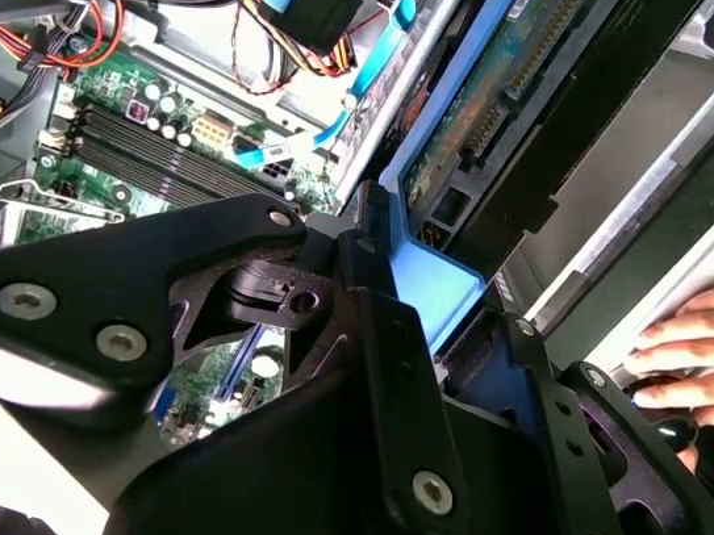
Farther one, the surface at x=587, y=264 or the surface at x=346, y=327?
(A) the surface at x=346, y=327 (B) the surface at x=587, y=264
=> (B)
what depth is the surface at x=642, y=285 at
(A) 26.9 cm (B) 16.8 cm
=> (B)
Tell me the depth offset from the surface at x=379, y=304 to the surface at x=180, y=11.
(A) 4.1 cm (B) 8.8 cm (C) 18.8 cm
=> (C)
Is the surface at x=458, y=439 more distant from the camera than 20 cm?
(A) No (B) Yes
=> (A)
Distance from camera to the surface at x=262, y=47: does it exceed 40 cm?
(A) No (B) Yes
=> (A)
